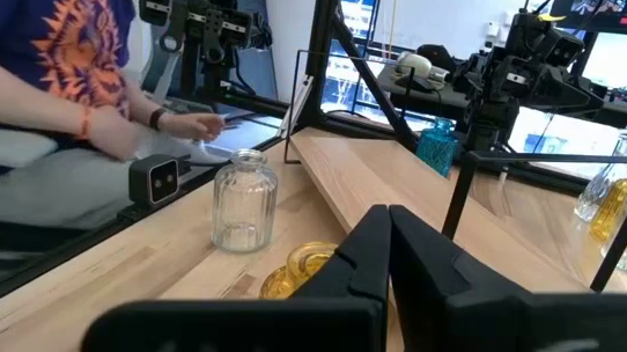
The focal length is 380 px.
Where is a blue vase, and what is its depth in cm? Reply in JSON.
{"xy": [439, 143], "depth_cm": 63.0}
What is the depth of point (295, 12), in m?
3.45
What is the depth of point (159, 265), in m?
0.34
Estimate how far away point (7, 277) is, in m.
0.30
